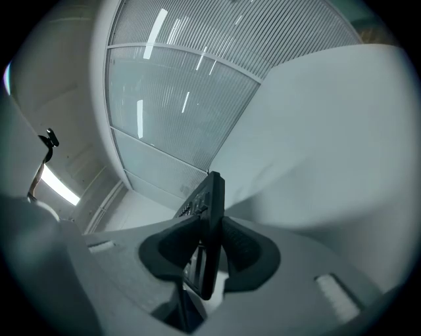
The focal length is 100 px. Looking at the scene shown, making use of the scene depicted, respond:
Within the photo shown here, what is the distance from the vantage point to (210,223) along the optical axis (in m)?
0.090

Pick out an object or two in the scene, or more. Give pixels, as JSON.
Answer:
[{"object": "keyboard", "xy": [209, 226]}]
